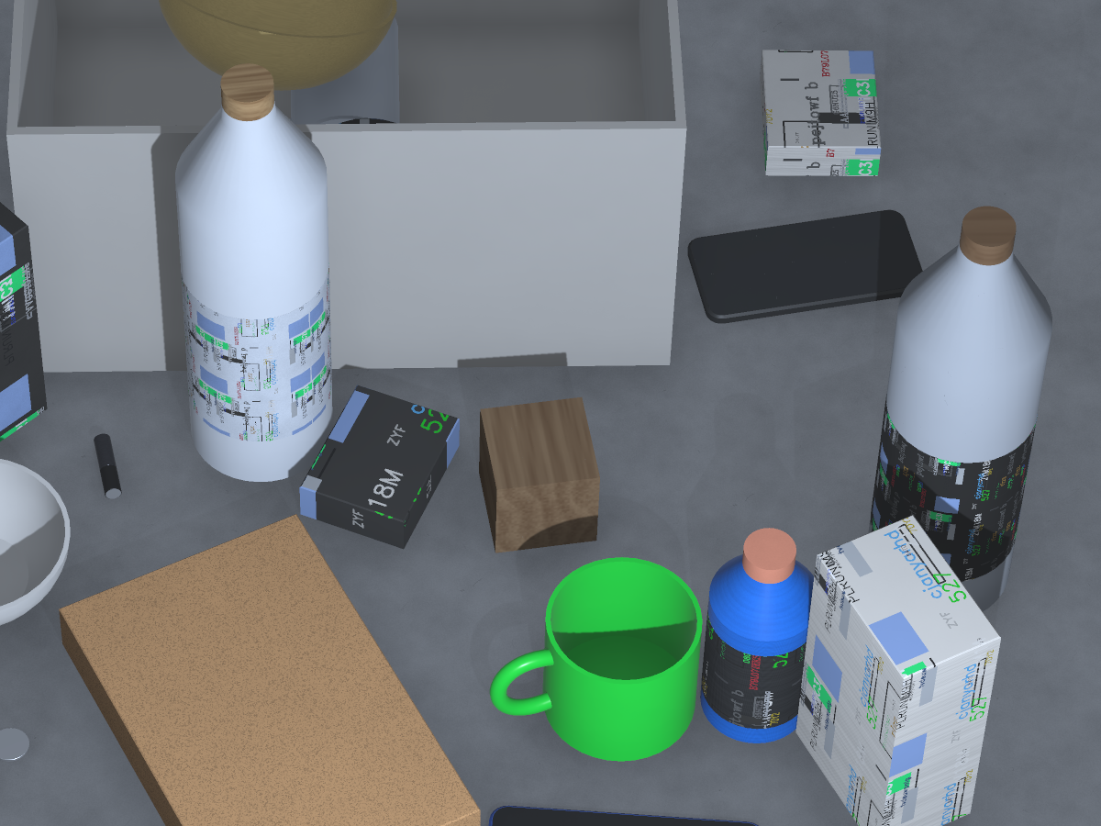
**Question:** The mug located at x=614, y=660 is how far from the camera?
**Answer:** 8.6 feet

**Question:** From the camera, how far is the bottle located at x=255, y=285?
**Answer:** 8.4 feet

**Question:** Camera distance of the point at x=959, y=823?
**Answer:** 8.4 feet

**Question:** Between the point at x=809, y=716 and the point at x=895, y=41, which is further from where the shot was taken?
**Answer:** the point at x=895, y=41

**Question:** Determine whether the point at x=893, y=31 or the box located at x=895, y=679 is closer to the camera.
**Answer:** the box located at x=895, y=679

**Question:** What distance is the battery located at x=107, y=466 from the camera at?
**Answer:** 8.9 feet

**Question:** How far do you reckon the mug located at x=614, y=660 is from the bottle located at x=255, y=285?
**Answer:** 1.0 feet

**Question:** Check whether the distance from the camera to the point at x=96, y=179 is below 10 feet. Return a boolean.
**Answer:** true

